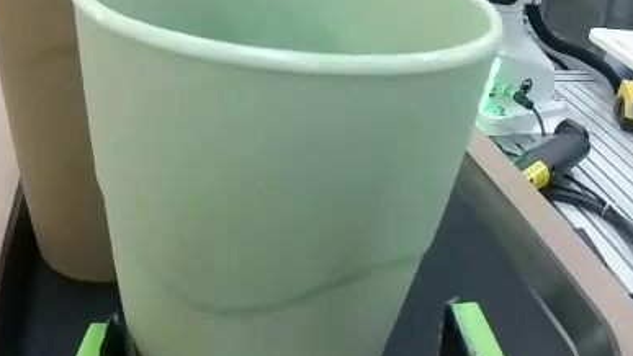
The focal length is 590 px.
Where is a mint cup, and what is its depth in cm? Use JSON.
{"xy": [283, 216], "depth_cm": 9.5}
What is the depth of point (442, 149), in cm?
10.1
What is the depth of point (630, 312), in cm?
25.1
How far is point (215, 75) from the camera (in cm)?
8.3
